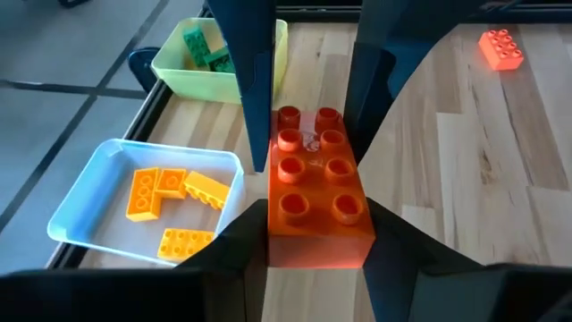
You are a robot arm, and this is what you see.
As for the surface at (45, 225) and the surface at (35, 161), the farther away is the surface at (35, 161).
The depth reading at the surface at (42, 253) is 1.31 m.
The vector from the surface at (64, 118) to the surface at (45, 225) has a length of 0.75 m.
